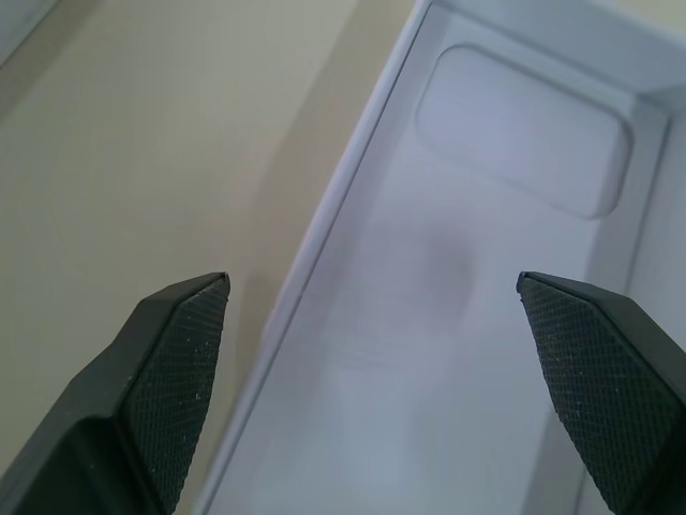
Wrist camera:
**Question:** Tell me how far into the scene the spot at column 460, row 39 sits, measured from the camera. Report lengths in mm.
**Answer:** 138 millimeters

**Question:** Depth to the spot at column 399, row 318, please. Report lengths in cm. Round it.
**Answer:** 11 centimeters

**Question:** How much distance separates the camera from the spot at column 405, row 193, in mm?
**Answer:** 123 millimeters

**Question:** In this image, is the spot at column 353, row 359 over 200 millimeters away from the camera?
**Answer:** no

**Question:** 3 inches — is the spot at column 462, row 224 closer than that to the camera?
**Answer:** no

